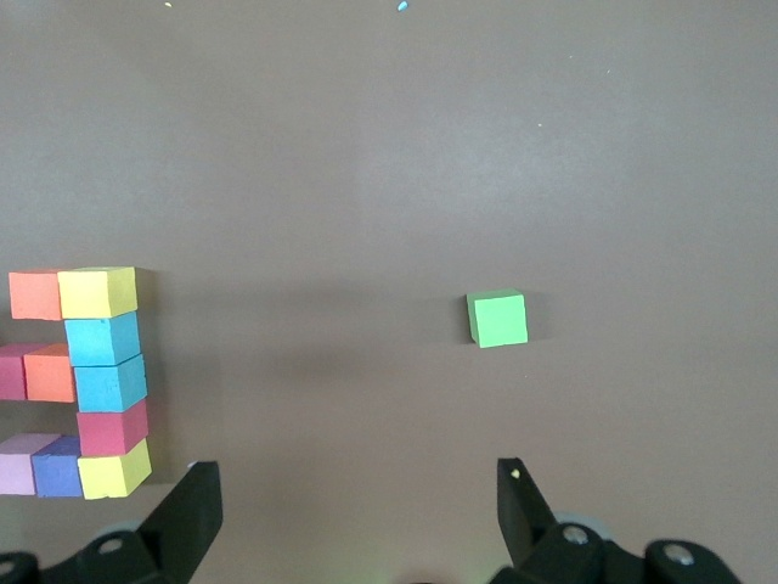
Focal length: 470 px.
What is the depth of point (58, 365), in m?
0.600
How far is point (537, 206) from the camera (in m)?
0.597
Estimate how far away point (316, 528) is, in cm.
68.5
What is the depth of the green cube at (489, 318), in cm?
57.4
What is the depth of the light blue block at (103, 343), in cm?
60.3
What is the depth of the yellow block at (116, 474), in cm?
64.5
